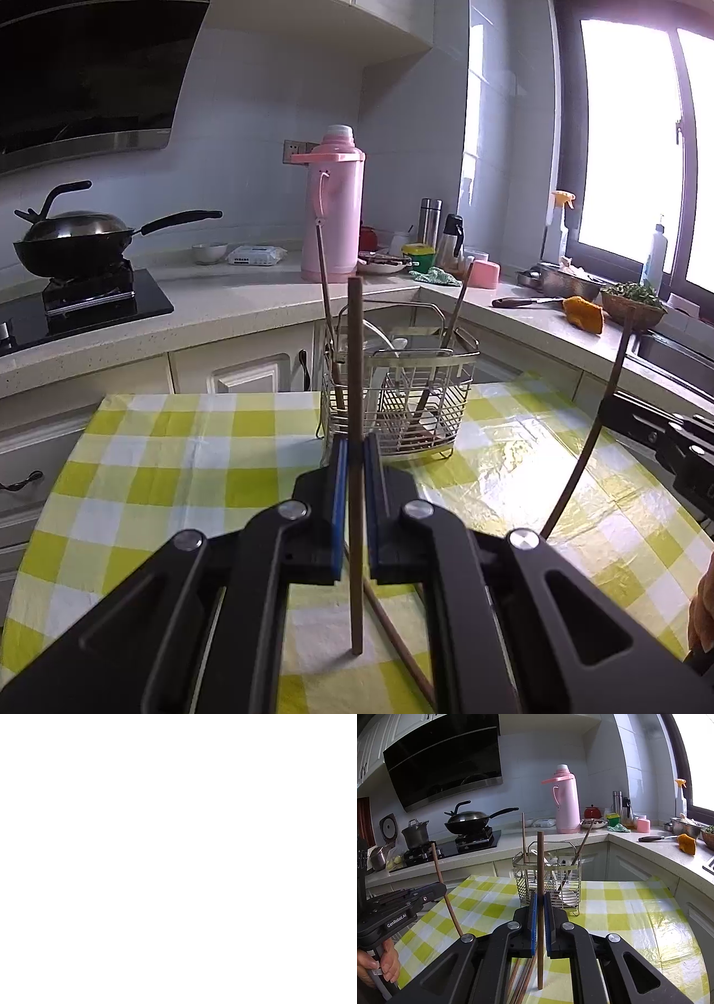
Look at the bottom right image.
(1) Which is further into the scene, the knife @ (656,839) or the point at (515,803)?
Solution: The point at (515,803).
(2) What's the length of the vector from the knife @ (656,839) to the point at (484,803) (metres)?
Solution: 1.162 m.
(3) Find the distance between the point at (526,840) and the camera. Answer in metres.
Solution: 0.727 m.
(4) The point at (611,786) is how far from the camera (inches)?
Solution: 33.6 in.
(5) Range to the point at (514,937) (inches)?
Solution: 2.8 in.
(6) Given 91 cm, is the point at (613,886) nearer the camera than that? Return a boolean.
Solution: True
